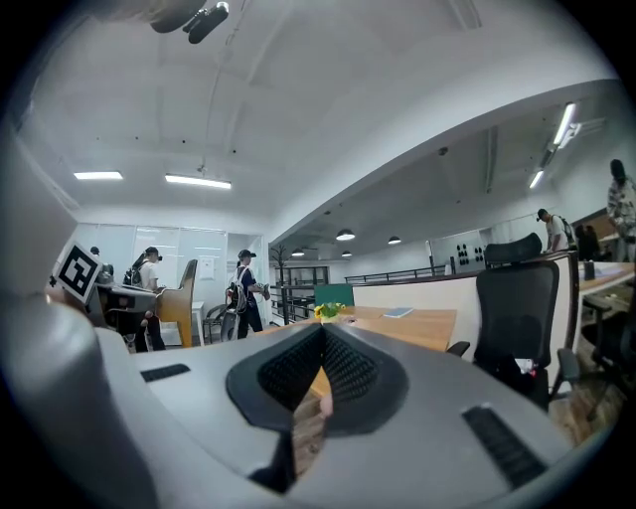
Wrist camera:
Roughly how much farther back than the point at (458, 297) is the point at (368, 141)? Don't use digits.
Seventy-one centimetres.
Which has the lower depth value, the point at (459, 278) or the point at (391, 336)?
The point at (391, 336).
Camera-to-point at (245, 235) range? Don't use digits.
Three hundred seventy-five centimetres.
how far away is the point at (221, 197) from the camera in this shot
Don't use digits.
Three hundred thirty-three centimetres.
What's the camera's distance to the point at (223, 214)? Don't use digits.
Three hundred thirty-two centimetres.
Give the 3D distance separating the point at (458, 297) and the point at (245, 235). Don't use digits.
Four hundred twenty-five centimetres.
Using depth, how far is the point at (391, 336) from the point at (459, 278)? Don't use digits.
Sixty-four centimetres.
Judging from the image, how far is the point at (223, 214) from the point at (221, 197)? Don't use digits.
Forty-eight centimetres.
